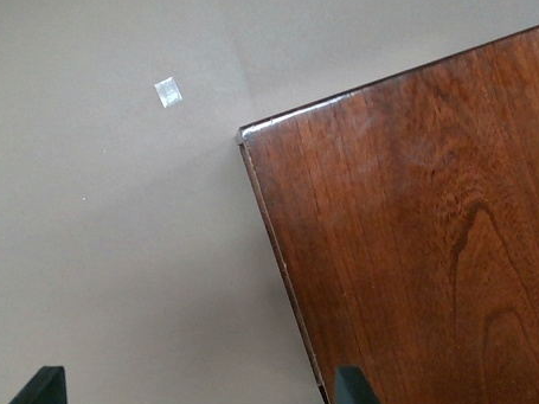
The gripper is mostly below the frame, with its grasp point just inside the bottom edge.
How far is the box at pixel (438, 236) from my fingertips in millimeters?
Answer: 270
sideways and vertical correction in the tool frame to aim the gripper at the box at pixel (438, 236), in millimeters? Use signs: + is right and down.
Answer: 183, -30
